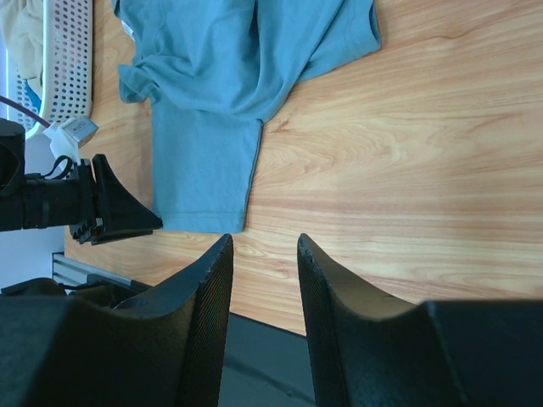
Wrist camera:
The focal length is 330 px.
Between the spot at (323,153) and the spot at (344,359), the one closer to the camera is the spot at (344,359).
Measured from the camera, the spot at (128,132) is 53 cm away.
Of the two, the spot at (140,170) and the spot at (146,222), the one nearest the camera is the spot at (146,222).
